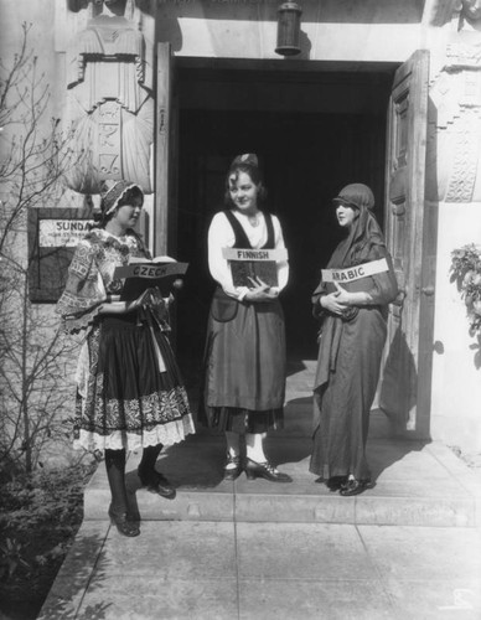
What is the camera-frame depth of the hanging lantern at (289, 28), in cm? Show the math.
Opposite edges: (288, 0), (287, 57)
Physical size across the view ≈ 38.8 cm
Size in pixels = √((288 − 287)² + (57 − 0)²) = 57 px
Focal length ≈ 820 px
Distance from the camera = focal length × physical size / size in pixels = 820 × 38.8 / 57 = 558.2 cm
